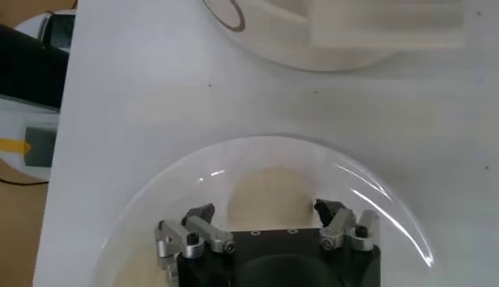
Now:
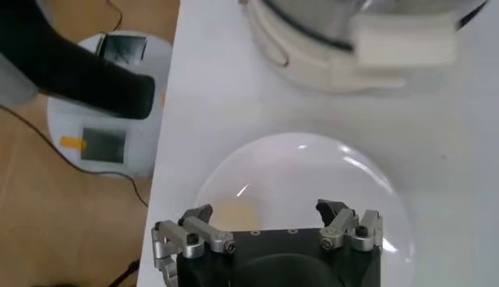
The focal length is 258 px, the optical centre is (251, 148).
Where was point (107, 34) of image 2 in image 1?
[53, 14]
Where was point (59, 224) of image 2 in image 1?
[12, 240]
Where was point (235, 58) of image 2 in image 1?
[173, 23]
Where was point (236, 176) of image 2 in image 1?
[171, 206]
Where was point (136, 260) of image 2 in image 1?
hidden
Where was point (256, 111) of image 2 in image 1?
[205, 103]
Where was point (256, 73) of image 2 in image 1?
[204, 45]
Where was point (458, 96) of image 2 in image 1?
out of view
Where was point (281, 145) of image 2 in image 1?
[241, 155]
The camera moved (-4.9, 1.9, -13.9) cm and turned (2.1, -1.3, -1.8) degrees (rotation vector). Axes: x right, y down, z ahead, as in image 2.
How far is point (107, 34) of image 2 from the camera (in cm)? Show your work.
In image 1: (53, 14)
Lens distortion: small
Corrected for the turn = (53, 14) rotated by (-2.1, 1.3, 1.8) degrees = (70, 22)
Disparity in x = 70 − 107 = -37 px
Pixels from centre = 70 − 251 = -181 px
Depth = (focal length × move right − pixels from centre × move ahead) ÷ disparity = (258 × (-4.9) − (-181) × (-13.9)) ÷ (-37) = (-1264.2 − 2515.9) ÷ (-37) = -3780.1 ÷ (-37) = 102.2 cm
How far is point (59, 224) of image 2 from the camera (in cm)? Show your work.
In image 1: (12, 240)
Lens distortion: small
Corrected for the turn = (12, 240) rotated by (-2.1, 1.3, 1.8) degrees = (17, 241)
Disparity in x = 17 − 59 = -42 px
Pixels from centre = 17 − 251 = -234 px
Depth = (focal length × move right − pixels from centre × move ahead) ÷ disparity = (258 × (-4.9) − (-234) × (-13.9)) ÷ (-42) = (-1264.2 − 3252.6) ÷ (-42) = -4516.8 ÷ (-42) = 107.5 cm
